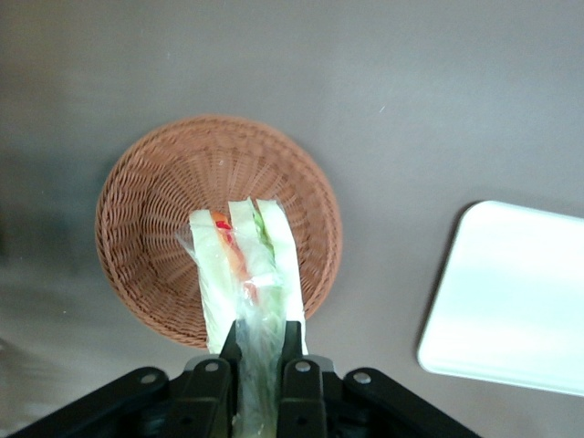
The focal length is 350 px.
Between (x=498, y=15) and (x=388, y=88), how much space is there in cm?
15.0

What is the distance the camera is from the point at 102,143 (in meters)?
0.442

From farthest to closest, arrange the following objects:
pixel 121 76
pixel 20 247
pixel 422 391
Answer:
pixel 422 391 > pixel 20 247 > pixel 121 76

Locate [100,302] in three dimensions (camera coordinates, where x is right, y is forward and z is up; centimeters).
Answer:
(-27.3, 49.7, -11.1)

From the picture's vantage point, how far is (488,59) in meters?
0.428

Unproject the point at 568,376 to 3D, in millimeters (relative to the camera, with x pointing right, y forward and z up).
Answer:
(421, 543, -235)

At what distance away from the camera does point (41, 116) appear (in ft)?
1.418

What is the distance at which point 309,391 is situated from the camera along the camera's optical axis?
100mm

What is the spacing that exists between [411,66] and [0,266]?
0.600 meters

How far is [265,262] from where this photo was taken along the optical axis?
0.161 metres

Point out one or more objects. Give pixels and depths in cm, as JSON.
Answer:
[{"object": "sandwich", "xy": [245, 274], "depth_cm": 15.7}, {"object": "tray", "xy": [511, 301], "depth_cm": 50.7}, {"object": "basket", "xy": [146, 210], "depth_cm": 45.3}]

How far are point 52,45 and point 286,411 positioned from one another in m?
0.500

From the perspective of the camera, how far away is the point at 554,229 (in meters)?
0.481

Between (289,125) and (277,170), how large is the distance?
0.058 metres

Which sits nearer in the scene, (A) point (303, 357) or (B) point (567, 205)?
(A) point (303, 357)

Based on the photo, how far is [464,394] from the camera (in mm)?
549

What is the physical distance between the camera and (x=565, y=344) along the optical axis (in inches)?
20.79

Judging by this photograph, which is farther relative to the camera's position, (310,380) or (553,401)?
(553,401)
